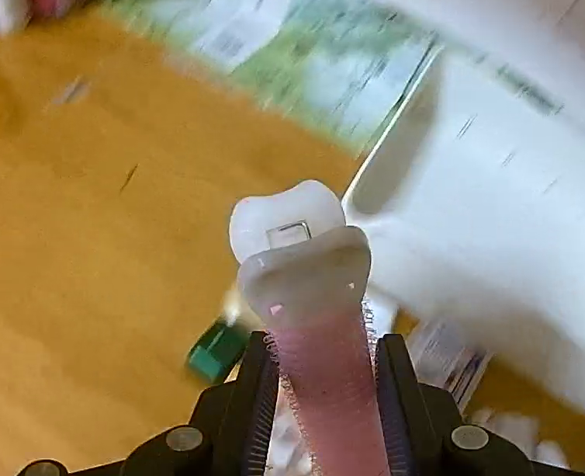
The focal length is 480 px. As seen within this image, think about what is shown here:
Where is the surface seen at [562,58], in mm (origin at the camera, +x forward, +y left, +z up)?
(374, -252, 169)

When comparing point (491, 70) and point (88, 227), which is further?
point (491, 70)

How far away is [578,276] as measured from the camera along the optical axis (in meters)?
0.435

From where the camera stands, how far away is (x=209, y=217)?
36.5 cm

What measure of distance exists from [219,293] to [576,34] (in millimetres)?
382

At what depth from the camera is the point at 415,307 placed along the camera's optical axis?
0.355 metres

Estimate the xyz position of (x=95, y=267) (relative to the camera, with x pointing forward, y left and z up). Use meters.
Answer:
(0.318, 0.141, -0.021)

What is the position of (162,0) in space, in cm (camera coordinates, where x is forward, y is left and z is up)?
(49.6, 15.7, 27.7)

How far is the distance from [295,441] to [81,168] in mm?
263

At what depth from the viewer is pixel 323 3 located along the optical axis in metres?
0.458

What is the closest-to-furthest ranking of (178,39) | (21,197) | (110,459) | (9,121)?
(110,459) < (21,197) < (9,121) < (178,39)

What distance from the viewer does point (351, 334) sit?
3.96 inches

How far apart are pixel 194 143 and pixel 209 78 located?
87 mm

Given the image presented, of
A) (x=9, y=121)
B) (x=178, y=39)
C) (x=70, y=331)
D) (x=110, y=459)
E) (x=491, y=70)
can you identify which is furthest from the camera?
(x=178, y=39)

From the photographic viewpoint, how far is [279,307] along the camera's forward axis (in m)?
0.094

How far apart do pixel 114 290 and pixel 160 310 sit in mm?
36

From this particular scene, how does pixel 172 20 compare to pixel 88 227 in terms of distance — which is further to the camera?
pixel 172 20

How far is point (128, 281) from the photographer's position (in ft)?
1.050

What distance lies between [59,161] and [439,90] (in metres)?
0.371

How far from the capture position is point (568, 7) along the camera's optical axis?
1.107 feet

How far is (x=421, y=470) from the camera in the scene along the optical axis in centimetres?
7.0

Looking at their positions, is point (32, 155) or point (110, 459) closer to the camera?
point (110, 459)

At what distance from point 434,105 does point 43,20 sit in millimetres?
442
